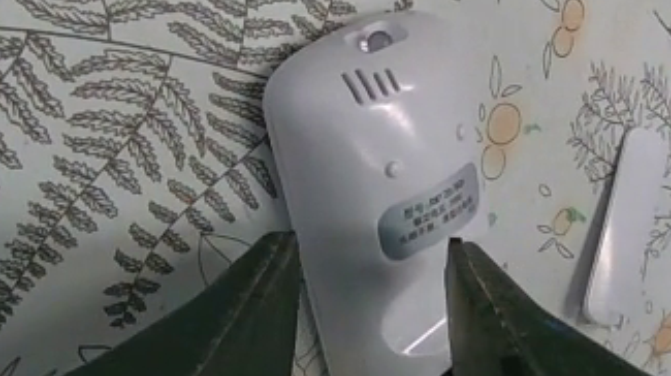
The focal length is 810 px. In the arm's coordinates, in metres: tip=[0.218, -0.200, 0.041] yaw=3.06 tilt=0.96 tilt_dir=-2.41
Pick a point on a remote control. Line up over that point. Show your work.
Remote control: pixel (378, 155)
Spot straight below the gripper: (352, 251)
Gap right in the image ≈ 0.004 m
Gap up in the image ≈ 0.018 m
Image right, in the arm's axes = (cos(yaw), sin(yaw)) = (cos(3.06), sin(3.06)) = (-0.997, 0.082)
Image up, in the arm's axes = (-sin(yaw), cos(yaw)) = (-0.082, -0.997)
Move = gap right * image right + gap up * image up = 0.004 * (-0.997, 0.082) + 0.018 * (-0.082, -0.997) = (-0.005, -0.018) m
Goal = tip + move = (0.218, -0.200) + (-0.005, -0.018) = (0.213, -0.218) m
Length of the move = sqrt((-0.005)^2 + (-0.018)^2) = 0.019 m
Lined up before moving (within 0.02 m)? 0.019 < 0.02, so yes
